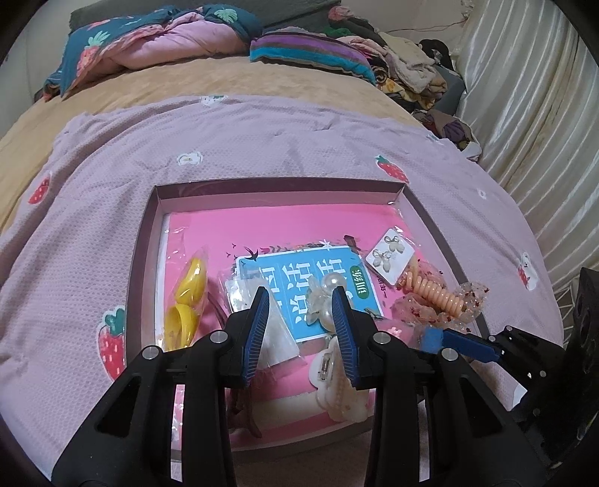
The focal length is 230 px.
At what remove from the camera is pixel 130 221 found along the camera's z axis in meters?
0.19

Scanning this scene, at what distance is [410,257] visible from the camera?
23.2cm

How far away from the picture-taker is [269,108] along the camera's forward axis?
0.39 metres

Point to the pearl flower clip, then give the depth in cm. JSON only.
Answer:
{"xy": [322, 296], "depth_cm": 17.1}

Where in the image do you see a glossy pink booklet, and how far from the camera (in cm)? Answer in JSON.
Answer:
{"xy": [262, 229], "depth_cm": 22.8}

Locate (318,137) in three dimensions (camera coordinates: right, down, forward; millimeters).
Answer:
(33, -170, 362)

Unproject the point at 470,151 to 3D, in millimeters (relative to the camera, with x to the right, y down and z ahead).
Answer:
(1121, -566, 1117)

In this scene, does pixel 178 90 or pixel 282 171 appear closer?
pixel 282 171

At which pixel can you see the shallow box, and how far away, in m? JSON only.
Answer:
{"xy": [142, 255], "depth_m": 0.156}

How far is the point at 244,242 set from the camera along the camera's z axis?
21.4 centimetres

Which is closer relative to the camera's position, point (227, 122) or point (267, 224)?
point (267, 224)

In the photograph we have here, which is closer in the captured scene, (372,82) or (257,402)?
(257,402)

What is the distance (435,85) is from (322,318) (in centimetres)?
185.1

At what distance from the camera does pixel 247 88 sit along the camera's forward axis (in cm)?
49.0

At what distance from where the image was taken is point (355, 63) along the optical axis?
82.4 centimetres

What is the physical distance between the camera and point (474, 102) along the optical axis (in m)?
1.13

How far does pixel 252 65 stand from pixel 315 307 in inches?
35.66

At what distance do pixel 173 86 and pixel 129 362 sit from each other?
0.66 m

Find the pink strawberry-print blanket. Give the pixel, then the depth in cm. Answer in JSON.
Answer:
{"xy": [262, 150], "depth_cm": 30.1}

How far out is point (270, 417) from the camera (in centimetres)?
12.6

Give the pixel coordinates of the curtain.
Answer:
[524,112]

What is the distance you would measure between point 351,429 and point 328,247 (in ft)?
0.55

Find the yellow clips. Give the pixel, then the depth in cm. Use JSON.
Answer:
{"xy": [187, 296], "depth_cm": 13.6}
